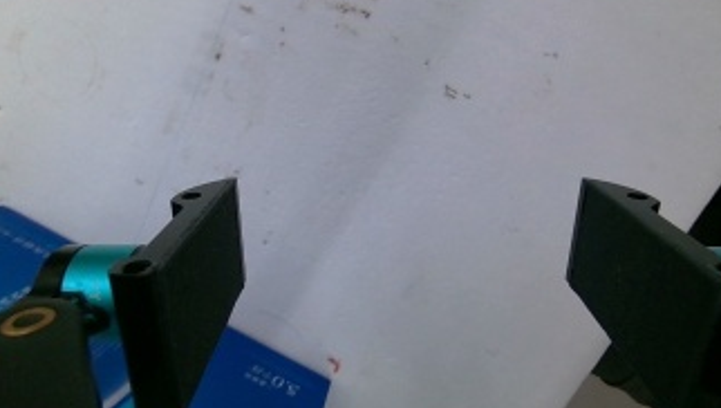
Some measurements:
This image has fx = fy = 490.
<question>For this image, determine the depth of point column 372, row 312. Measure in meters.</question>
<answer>It's 0.312 m away.</answer>
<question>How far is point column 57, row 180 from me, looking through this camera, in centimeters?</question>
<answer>Approximately 31.3 cm.</answer>
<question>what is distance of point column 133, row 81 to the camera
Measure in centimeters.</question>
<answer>Somewhere near 29.5 cm.</answer>
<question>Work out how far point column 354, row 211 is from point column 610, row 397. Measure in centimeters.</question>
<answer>My estimate is 97.8 cm.</answer>
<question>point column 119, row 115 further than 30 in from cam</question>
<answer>no</answer>
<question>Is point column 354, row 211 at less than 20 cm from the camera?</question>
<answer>no</answer>
